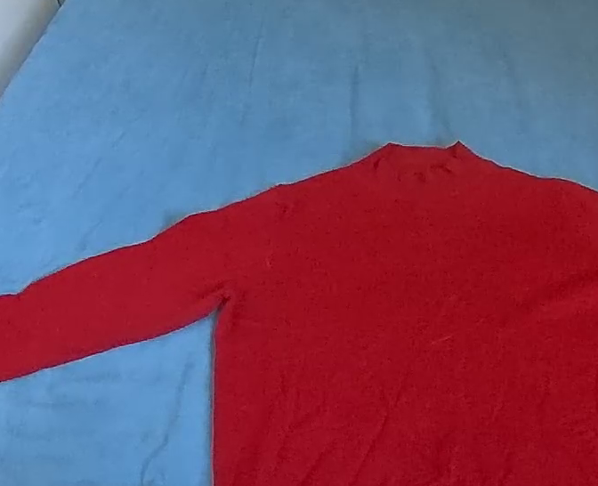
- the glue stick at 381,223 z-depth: no glue stick in this image
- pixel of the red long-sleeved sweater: 437,392
